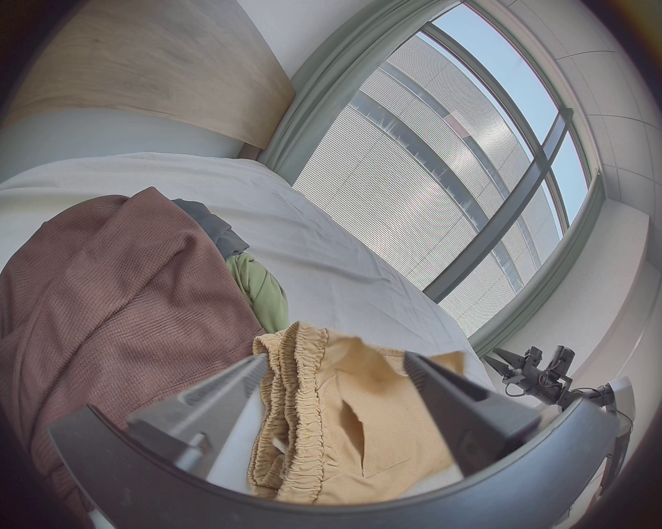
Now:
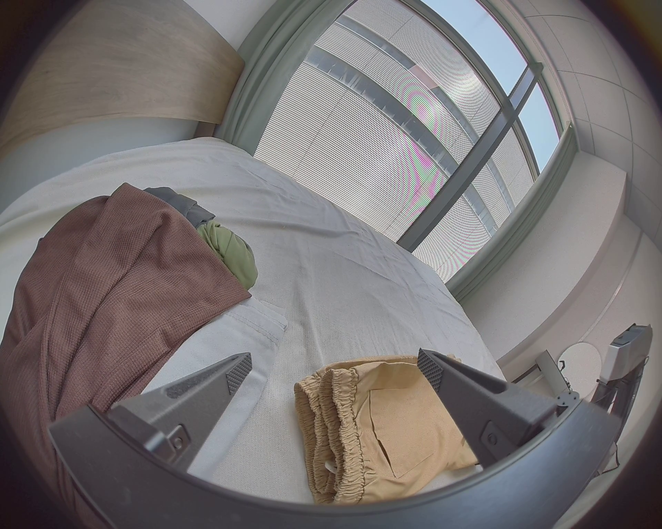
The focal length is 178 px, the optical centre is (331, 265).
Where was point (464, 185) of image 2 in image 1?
[494, 241]
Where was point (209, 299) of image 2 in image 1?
[228, 360]
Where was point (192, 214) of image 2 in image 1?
[224, 241]
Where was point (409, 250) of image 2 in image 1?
[435, 301]
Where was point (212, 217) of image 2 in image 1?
[246, 248]
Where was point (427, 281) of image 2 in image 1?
[453, 337]
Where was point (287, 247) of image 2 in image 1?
[321, 292]
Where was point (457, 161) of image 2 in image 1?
[486, 213]
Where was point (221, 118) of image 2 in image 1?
[267, 145]
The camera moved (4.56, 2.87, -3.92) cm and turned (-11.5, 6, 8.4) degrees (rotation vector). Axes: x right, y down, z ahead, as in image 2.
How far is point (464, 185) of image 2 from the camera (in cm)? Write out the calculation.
In image 1: (494, 241)
Lens distortion: too large to triangulate
Depth by eye ≈ 111.9 cm
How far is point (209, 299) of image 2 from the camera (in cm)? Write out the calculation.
In image 1: (228, 360)
Lens distortion: too large to triangulate
Depth by eye ≈ 17.2 cm
